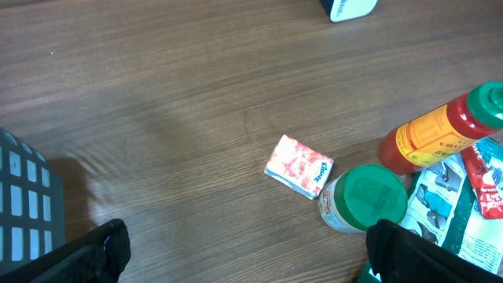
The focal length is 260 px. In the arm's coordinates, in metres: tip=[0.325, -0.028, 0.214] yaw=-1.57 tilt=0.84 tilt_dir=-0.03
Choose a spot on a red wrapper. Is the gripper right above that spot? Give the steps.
Red wrapper: pixel (479, 174)
Going straight down, the gripper lands at: (242, 240)
Offset right in the picture: about 0.307 m
Offset up in the picture: about 0.083 m
Picture right, in the arm's axes = (cos(yaw), sin(yaw)) = (cos(-1.57), sin(-1.57)) = (0.001, -1.000)
Picture up, in the arm's axes = (-sin(yaw), cos(yaw)) = (1.000, 0.001)
Move = offset right * picture right + offset up * picture up = 0.307 * (0.001, -1.000) + 0.083 * (1.000, 0.001) = (0.083, -0.307) m
Target = tip + move = (0.325, -0.028) + (0.083, -0.307) = (0.408, -0.335) m
Distance to move = sqrt(0.083^2 + (-0.307)^2) = 0.318 m
Lined up (within 0.02 m)? 0.318 >= 0.02, so no
